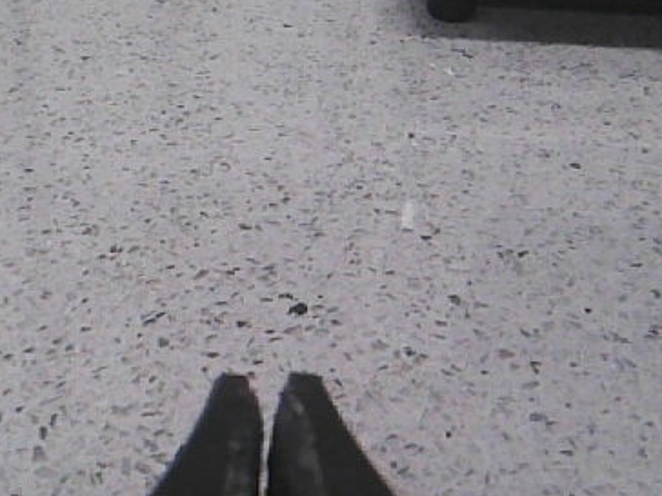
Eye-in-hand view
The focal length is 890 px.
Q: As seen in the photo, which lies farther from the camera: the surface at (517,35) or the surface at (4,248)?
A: the surface at (517,35)
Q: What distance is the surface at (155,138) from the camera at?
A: about 0.247 m
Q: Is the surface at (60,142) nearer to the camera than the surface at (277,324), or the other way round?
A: the surface at (277,324)
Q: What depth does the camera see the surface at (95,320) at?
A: about 0.190 m
